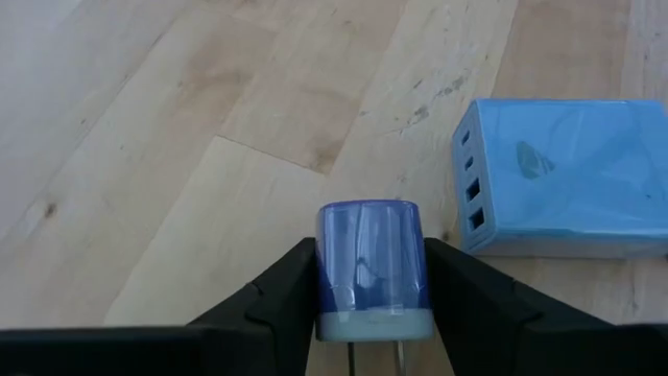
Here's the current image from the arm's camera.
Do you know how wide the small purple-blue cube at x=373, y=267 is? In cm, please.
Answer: 2.6 cm
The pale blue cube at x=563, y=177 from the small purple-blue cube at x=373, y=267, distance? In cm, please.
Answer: 5.6 cm
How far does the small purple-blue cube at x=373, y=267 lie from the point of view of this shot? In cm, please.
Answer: 7.8 cm
